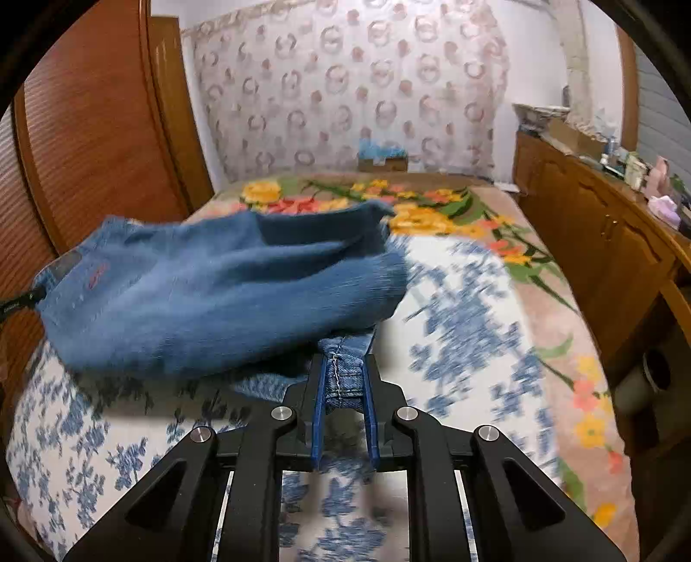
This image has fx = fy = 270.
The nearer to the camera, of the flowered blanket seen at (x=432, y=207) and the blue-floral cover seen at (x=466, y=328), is the blue-floral cover.
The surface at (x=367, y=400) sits 8 centimeters from the camera.
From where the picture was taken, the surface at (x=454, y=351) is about 18 centimeters away.
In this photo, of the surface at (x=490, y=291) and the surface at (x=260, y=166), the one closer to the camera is the surface at (x=490, y=291).
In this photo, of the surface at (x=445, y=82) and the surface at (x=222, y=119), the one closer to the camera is the surface at (x=445, y=82).
